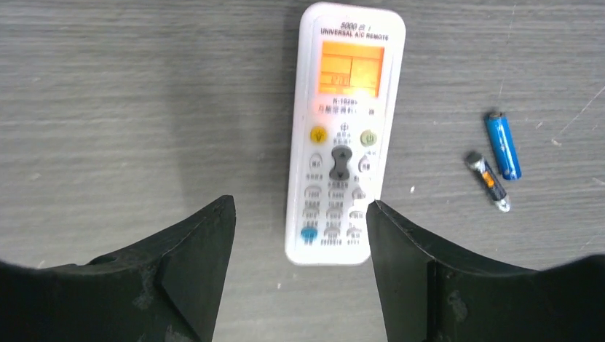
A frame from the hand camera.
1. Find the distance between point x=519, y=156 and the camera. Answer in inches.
Around 7.7 inches
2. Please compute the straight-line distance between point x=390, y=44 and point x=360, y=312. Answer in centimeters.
Around 17.2 centimeters
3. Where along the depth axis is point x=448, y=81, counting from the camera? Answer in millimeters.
Around 175 millimeters
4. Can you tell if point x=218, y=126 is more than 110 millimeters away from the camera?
Yes
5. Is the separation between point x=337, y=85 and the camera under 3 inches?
No
